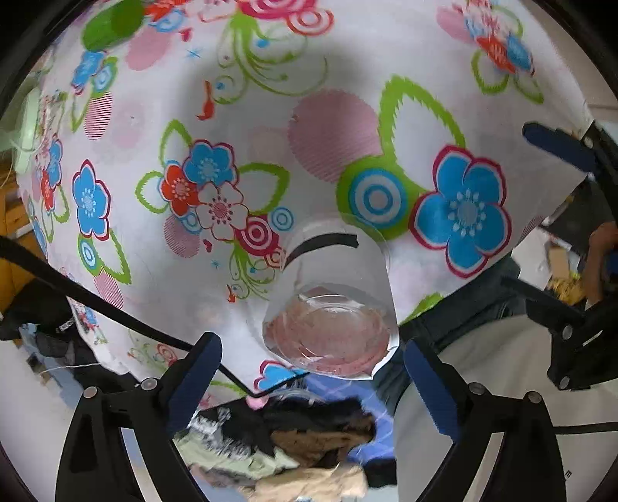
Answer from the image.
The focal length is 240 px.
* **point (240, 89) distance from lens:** 116 mm
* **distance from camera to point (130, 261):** 184 mm
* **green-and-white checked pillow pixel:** not in frame
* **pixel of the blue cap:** blue cap not found
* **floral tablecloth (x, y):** (270, 115)
